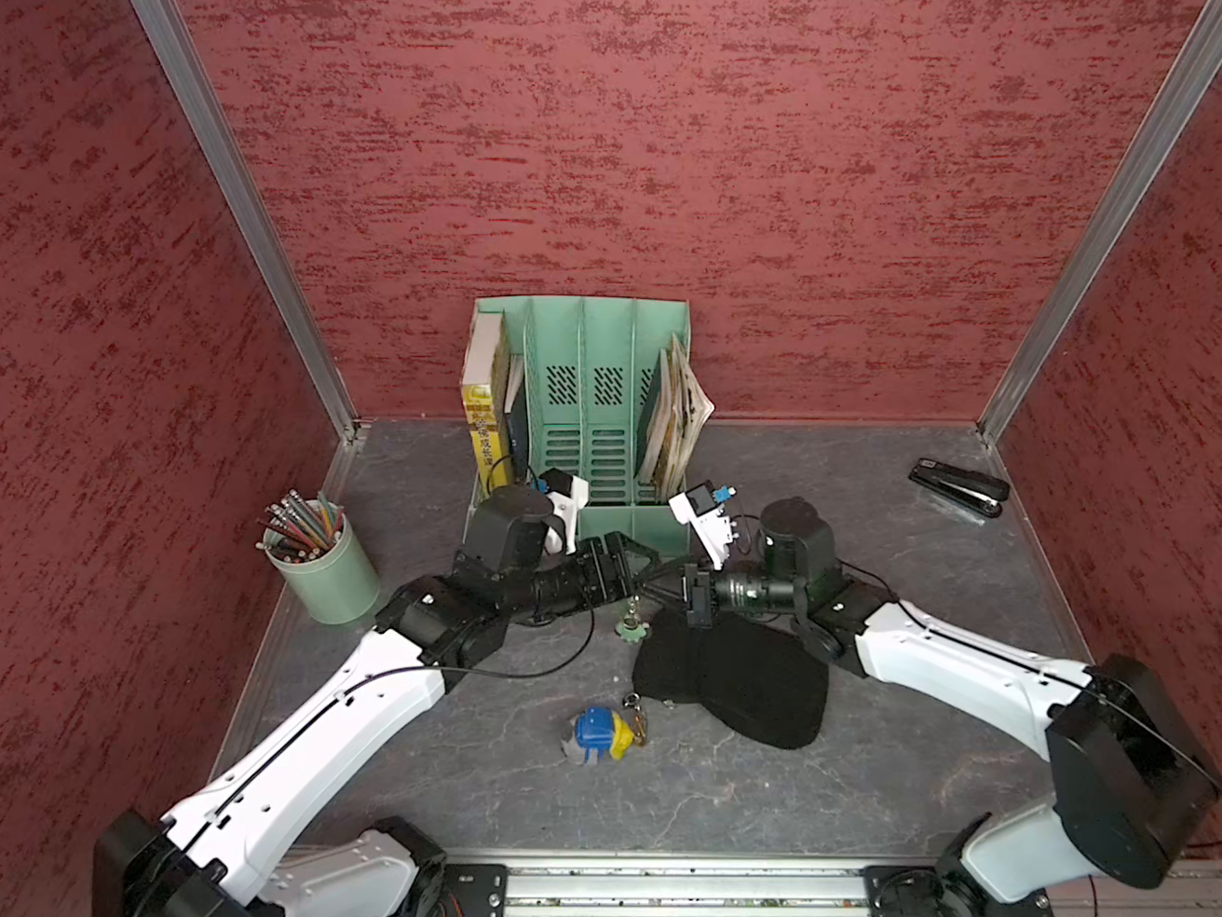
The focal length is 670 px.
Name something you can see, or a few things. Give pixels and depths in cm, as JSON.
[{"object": "leaning paper booklets", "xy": [684, 408], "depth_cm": 95.1}, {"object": "colored pencils bundle", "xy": [295, 527], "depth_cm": 91.0}, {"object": "black stapler", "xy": [988, 494], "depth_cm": 109.8}, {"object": "green pencil cup", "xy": [339, 584], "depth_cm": 91.6}]
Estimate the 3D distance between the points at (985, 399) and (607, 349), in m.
0.701
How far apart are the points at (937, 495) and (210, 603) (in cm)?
110.3
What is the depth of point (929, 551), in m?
1.069
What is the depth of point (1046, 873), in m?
0.561
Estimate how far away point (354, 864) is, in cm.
58.0
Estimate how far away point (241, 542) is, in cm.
94.2
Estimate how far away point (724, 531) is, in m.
0.727
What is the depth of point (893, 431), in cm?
123.0
